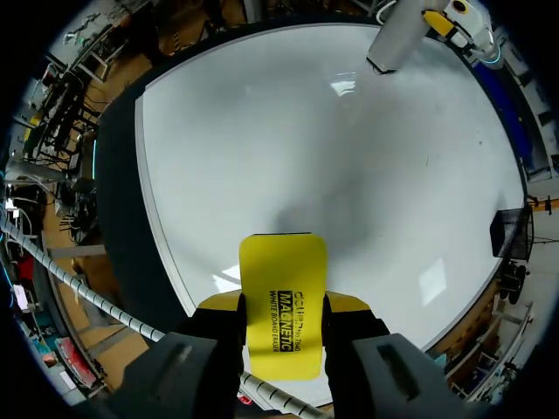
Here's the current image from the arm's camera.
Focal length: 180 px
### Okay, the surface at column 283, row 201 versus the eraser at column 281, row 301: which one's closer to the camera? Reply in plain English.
It looks like the eraser at column 281, row 301 is nearer.

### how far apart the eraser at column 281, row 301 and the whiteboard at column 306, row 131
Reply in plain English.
Close to 16.5 centimeters.

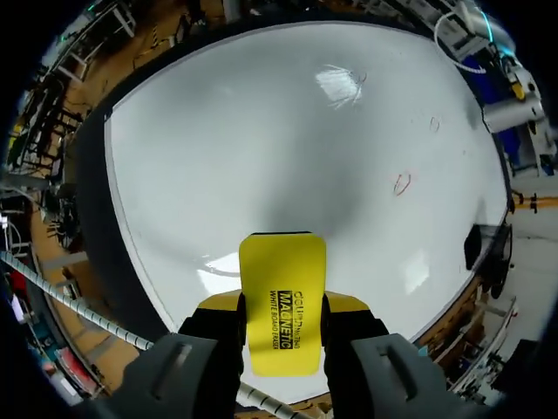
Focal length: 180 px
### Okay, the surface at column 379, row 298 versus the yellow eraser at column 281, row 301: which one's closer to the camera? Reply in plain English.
It looks like the yellow eraser at column 281, row 301 is nearer.

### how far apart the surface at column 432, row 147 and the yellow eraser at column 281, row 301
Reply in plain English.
Close to 29.9 centimeters.

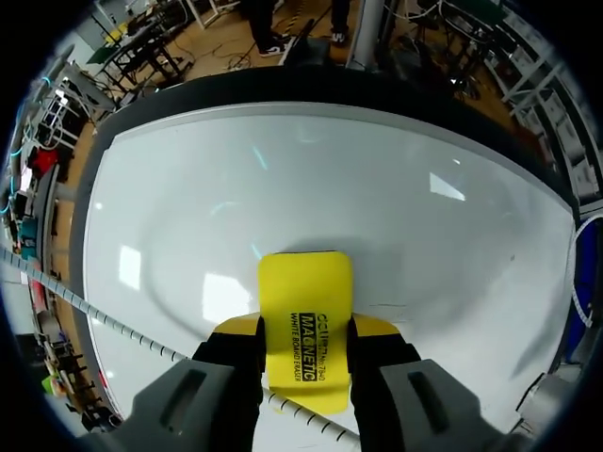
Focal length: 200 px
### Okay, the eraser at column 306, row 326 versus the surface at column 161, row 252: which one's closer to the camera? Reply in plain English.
It looks like the eraser at column 306, row 326 is nearer.

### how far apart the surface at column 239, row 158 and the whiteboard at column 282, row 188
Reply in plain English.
Close to 4.4 centimeters.

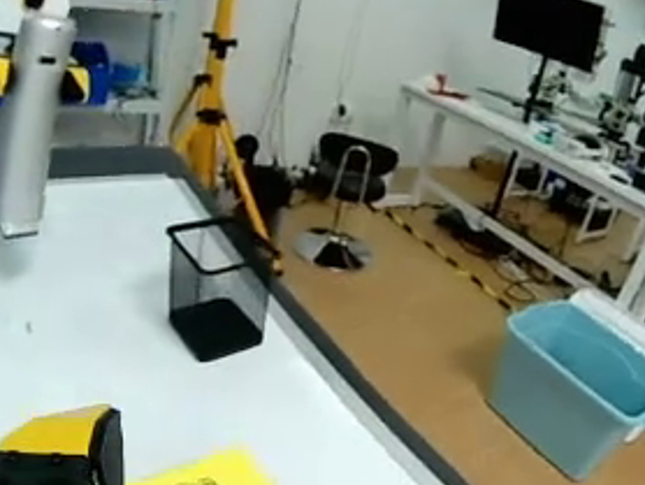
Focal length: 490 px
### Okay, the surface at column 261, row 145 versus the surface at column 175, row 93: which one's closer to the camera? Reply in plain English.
It looks like the surface at column 175, row 93 is nearer.

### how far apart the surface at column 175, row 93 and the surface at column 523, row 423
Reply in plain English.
Close to 216.1 centimeters.

